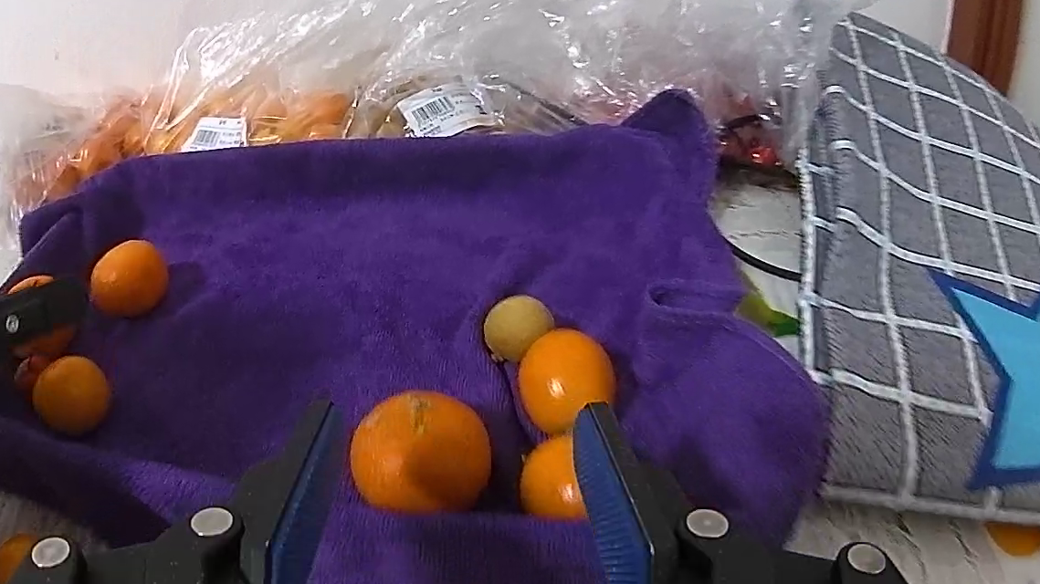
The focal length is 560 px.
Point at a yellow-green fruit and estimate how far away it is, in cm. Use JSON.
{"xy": [520, 316], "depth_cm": 20.0}
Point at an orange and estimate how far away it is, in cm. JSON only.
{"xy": [566, 370], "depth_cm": 17.1}
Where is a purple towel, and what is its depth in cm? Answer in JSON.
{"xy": [348, 271], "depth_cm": 26.0}
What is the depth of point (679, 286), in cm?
18.3
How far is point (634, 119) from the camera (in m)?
0.29
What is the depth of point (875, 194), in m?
0.21
